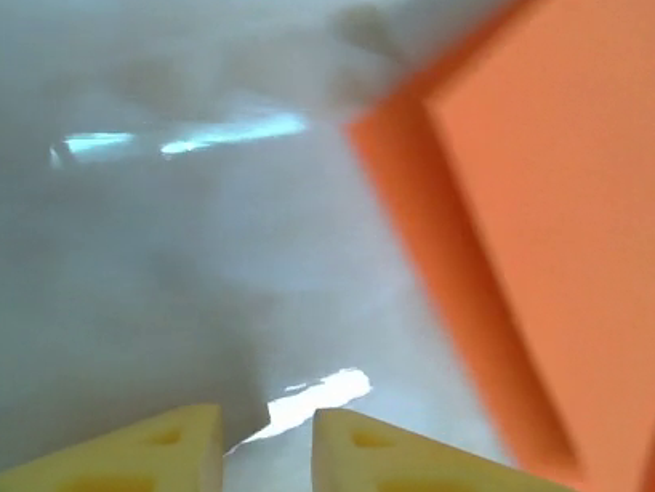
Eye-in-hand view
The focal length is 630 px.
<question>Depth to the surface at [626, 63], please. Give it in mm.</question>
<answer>The camera is 135 millimeters from the surface at [626, 63].</answer>
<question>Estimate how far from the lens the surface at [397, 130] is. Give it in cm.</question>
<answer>The camera is 10.8 centimeters from the surface at [397, 130].</answer>
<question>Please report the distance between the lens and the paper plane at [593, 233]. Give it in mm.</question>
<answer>The depth is 136 millimeters.</answer>
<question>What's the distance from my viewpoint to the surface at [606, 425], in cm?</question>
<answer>I'd say 14.7 centimeters.</answer>
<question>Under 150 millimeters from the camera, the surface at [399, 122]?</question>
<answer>Yes</answer>
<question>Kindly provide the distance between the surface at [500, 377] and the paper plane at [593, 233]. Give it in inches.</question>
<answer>roughly 1.4 inches</answer>
